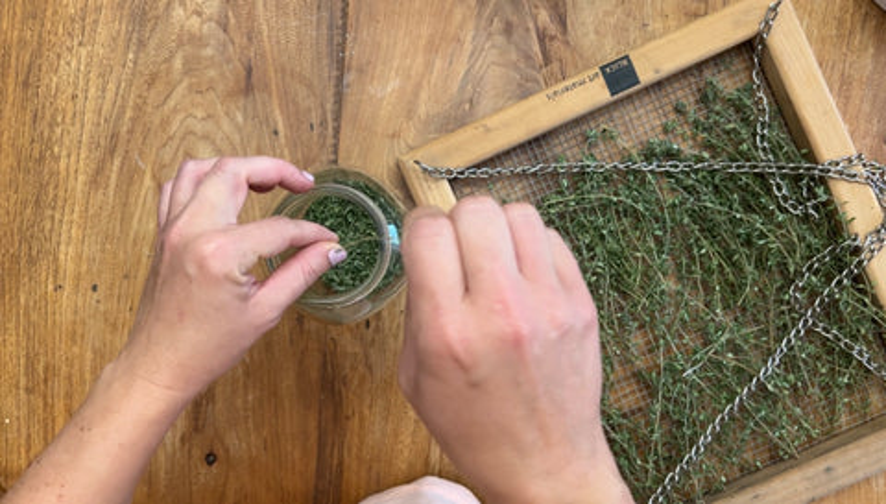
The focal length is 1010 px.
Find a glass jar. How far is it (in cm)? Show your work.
Location: (357, 237)
Edge pixels: (344, 168), (357, 320)
Span in the image = sqrt((357 - 344)**2 + (320 - 168)**2) = 153 px
Real span ~ 9.0 cm
Depth = focal length * real span / span in the image = 1010 * 9.0 / 153 = 59.4 cm
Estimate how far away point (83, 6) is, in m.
0.647
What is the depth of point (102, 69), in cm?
64.9
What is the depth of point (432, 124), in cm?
65.1
